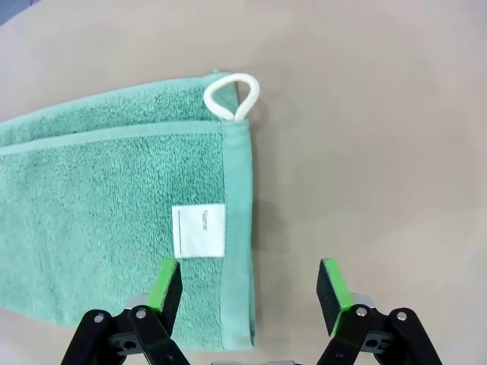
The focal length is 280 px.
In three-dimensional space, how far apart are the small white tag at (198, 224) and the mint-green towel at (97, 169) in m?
As the crow flies, the small white tag at (198, 224) to the mint-green towel at (97, 169) is 0.080 meters.
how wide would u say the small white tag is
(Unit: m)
The physical width of the small white tag comes out to 0.032 meters.
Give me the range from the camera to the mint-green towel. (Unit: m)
The camera's distance to the mint-green towel comes out to 0.169 meters.
